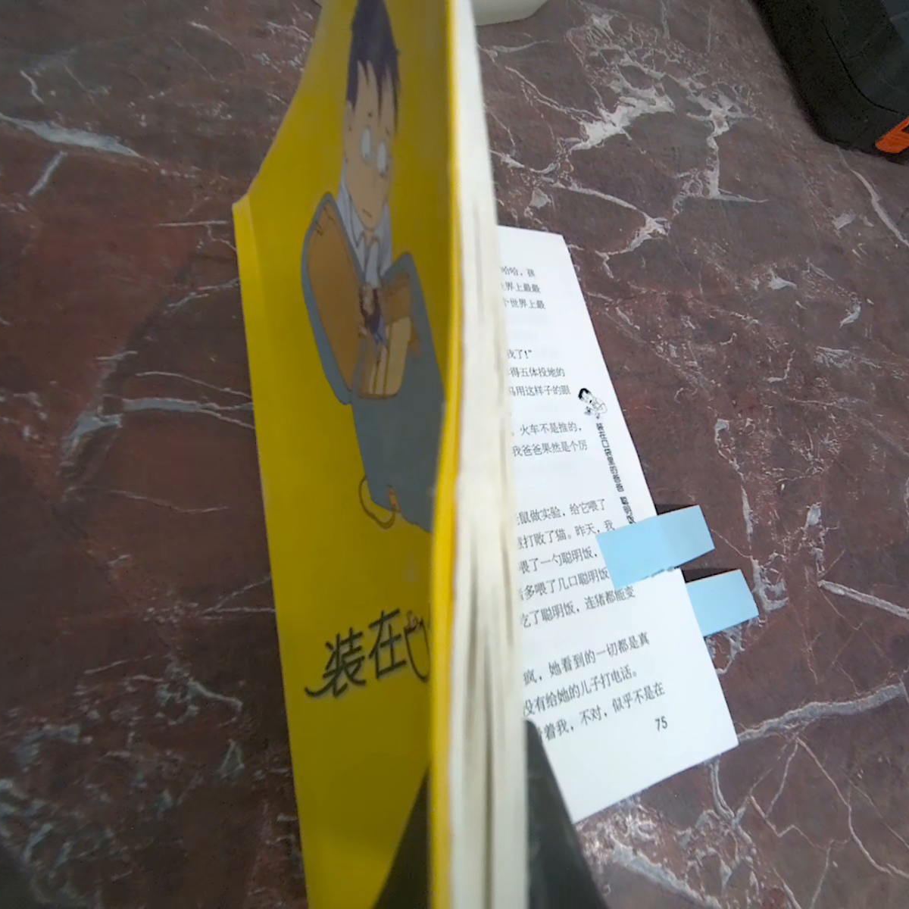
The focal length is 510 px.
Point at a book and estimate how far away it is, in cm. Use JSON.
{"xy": [382, 376], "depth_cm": 11.5}
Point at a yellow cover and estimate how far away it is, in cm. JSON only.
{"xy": [347, 219], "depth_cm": 12.6}
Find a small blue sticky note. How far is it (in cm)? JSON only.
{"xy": [665, 541], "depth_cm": 20.0}
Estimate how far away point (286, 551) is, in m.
0.156
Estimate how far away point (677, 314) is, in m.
0.273
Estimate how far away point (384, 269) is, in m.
0.112
